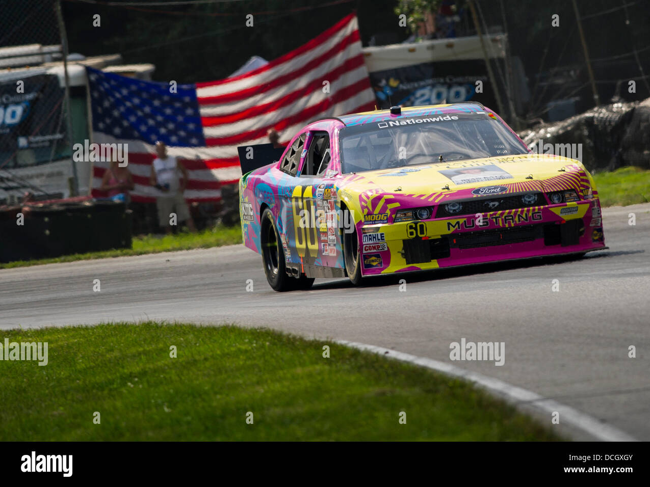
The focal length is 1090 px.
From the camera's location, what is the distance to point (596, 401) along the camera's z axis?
4811mm

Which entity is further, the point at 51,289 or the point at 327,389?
the point at 51,289

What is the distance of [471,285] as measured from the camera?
8.85m

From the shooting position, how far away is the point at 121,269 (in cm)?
1665

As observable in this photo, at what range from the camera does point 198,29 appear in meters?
34.4

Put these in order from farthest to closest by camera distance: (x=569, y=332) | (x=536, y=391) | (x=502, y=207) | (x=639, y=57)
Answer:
(x=639, y=57) → (x=502, y=207) → (x=569, y=332) → (x=536, y=391)

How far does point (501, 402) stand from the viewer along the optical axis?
15.6 ft

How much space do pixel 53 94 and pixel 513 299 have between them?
15538mm

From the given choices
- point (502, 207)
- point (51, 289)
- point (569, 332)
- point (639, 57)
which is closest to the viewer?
point (569, 332)

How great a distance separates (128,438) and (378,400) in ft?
3.84

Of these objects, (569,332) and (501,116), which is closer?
(569,332)

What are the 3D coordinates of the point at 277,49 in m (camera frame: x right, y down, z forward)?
(-1.47, -6.03, 33.91)

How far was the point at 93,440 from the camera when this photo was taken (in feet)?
16.9

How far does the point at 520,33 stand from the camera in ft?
75.0

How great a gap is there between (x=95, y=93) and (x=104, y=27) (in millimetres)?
14346

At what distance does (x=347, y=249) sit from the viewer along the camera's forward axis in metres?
9.25

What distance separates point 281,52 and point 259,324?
86.3ft

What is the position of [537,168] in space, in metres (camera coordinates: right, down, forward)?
(1.79, -0.64, 9.21)

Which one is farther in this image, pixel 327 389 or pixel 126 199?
pixel 126 199

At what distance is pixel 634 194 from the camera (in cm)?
1655

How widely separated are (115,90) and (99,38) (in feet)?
46.0

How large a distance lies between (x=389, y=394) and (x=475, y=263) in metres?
4.03

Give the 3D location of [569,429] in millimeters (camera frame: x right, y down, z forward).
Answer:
(987, 749, 4393)
